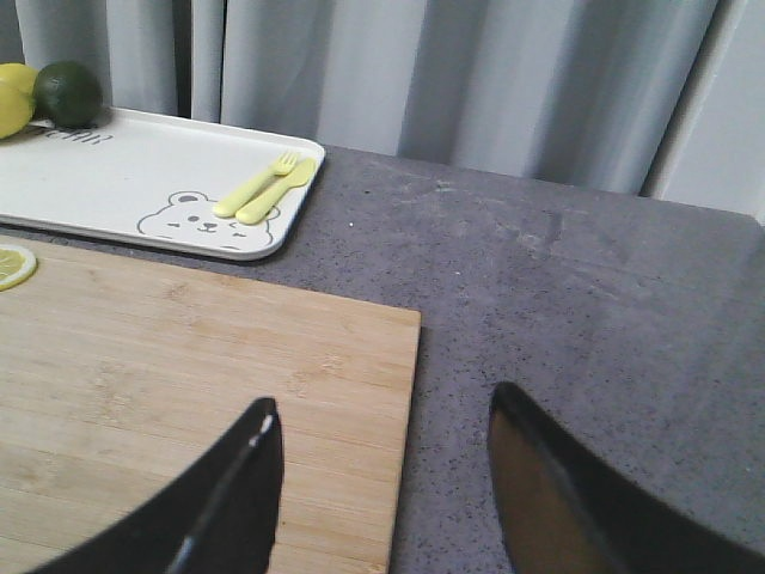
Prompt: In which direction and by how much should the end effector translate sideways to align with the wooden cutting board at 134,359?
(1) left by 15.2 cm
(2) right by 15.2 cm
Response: 1

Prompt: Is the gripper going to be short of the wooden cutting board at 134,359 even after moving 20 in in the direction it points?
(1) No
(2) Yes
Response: 1

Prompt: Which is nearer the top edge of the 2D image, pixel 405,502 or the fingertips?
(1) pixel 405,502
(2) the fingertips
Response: 2

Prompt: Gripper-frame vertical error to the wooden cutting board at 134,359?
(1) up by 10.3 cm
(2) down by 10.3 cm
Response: 2

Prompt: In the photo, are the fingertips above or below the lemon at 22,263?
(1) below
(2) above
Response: 1

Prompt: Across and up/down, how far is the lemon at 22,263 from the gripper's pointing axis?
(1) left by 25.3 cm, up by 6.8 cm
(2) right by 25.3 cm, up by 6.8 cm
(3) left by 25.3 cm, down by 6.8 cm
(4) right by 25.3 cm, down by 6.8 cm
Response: 3

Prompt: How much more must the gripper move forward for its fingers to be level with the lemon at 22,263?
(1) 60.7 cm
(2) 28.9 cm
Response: 2

